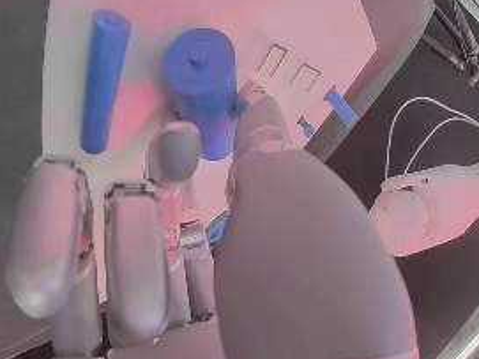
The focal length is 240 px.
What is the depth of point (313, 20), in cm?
16.3
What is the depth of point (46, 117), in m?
0.084
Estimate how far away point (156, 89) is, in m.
0.116
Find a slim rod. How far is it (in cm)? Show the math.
Pixel: (105, 80)
Edges: (96, 153), (112, 13)
Size in pixels = sqrt((112 - 96)^2 + (153 - 13)^2) = 141 px
Actual size: about 4.9 cm
Depth = focal length * actual size / size in pixels = 240 * 4.9 / 141 = 8.3 cm
